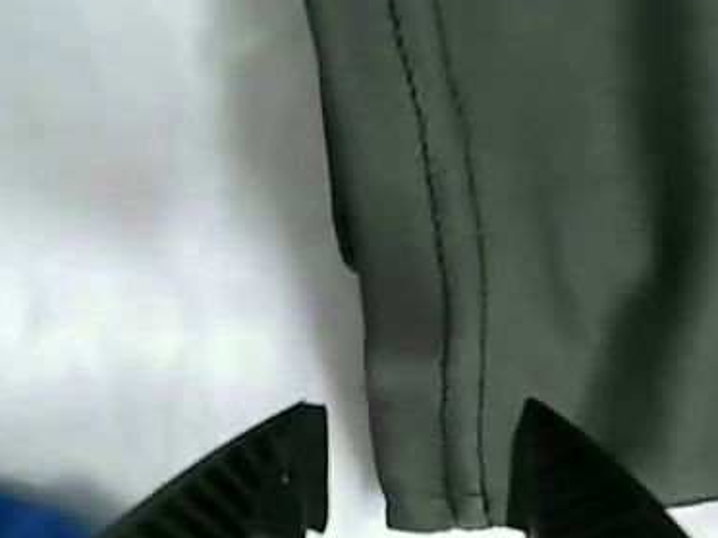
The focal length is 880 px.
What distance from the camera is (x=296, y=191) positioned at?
0.481ft

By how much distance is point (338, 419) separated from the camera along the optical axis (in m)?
0.166

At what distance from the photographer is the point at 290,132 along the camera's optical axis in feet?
0.467

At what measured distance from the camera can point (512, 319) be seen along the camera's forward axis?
0.564 ft

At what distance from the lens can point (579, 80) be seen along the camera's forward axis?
6.33 inches

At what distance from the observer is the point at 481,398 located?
0.173 m

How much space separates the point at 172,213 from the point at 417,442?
2.57 inches

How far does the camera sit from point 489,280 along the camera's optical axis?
0.168m

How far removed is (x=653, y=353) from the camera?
0.592 ft

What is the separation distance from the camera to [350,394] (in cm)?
16.4

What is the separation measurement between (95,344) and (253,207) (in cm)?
3.9

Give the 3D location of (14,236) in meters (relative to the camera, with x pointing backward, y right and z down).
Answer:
(-0.147, -0.058, -0.005)

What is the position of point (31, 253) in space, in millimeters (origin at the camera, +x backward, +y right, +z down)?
(-148, -55, -3)

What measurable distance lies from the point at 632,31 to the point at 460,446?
3.28 inches

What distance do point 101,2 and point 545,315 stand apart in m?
0.099

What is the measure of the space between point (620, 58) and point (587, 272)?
4.1cm

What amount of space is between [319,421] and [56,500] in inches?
2.82

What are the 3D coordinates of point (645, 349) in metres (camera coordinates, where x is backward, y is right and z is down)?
(-0.181, 0.059, 0.017)
